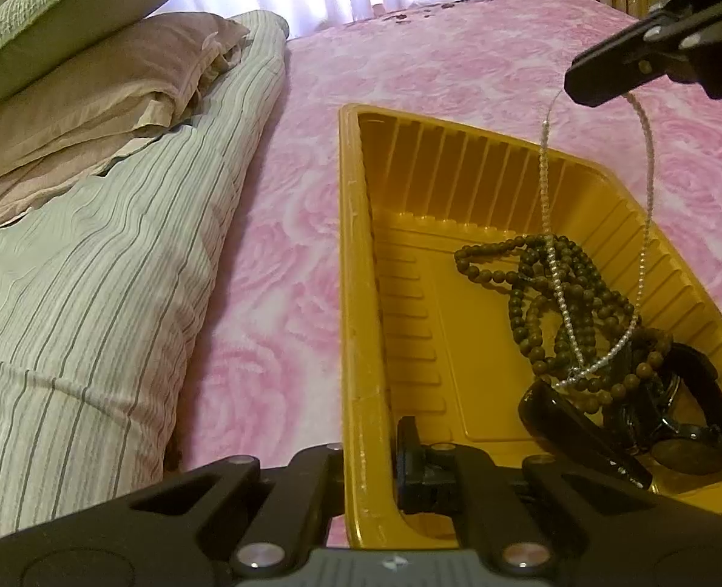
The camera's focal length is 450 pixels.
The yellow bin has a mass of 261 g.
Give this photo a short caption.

Lifting a strand of pale beads

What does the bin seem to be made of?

Plastic

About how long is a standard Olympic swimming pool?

A standard Olympic swimming pool is 50 metres long.

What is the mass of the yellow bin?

261 g

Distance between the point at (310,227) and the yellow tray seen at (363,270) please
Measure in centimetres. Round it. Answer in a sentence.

The direct distance between the point at (310,227) and the yellow tray seen at (363,270) works out to 27 centimetres.

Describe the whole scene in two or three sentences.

A yellow bin holding beaded strands and some dark items sits on a surface covered in pink floral fabric. A black gripper holds its edge, while another black tool at the upper right has a pale beaded strand hanging from it. Striped fabric and stacked pillows or cushions are on the left.

